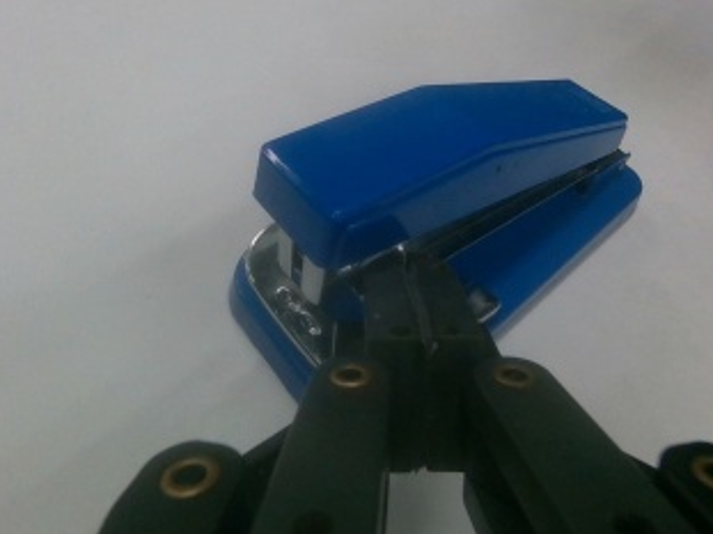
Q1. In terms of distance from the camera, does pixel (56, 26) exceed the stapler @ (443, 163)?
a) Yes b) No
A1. a)

